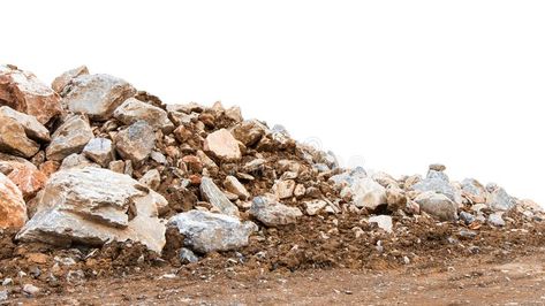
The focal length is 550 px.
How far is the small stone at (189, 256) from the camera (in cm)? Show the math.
Edges: (178, 257), (198, 257)
Real size ~ 30.5 cm
Size in pixels = 198 - 178 = 20 px
Distance from the camera = focal length * real size / size in pixels = 550 * 30.5 / 20 = 838.8 cm
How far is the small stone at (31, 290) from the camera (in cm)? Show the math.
Edges: (23, 286), (39, 293)
Real size ~ 21.7 cm
Size in pixels = sqrt((39 - 23)**2 + (293 - 286)**2) = 17 px
Distance from the camera = focal length * real size / size in pixels = 550 * 21.7 / 17 = 702.1 cm
